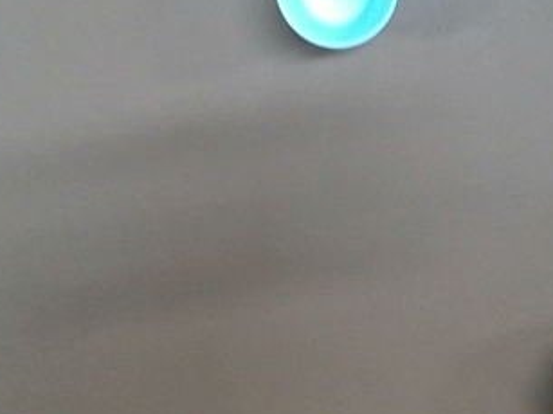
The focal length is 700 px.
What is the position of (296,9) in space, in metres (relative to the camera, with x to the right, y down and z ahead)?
(0.015, -0.140, 0.502)

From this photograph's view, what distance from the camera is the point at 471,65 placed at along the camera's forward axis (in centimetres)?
52.2

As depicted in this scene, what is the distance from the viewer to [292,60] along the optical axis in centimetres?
53.2

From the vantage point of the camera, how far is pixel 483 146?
53.5 cm

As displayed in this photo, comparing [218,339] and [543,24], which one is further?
[218,339]

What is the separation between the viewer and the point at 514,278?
1.836 ft

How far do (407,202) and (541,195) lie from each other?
0.347 feet

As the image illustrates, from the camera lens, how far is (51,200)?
0.573 metres

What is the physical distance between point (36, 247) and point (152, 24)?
20.6 cm

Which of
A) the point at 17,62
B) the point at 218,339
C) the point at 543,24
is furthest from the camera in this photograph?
the point at 218,339

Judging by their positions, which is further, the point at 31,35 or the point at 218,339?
the point at 218,339

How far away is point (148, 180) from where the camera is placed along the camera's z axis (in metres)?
0.564

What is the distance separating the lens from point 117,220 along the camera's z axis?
0.574 meters

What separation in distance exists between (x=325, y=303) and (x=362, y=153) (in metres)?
0.129

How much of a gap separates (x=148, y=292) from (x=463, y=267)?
26.1 cm

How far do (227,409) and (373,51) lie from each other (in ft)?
1.074

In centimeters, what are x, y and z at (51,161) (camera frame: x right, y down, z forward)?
(-17.7, -3.6, 56.5)

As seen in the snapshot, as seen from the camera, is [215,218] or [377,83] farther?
[215,218]

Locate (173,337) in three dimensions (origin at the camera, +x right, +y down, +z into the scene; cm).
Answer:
(-8.7, 11.1, 59.6)

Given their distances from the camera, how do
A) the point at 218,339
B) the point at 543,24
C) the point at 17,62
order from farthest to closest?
the point at 218,339 → the point at 17,62 → the point at 543,24

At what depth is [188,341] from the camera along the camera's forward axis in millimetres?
595

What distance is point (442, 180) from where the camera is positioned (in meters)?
0.544

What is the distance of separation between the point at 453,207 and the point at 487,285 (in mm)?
73
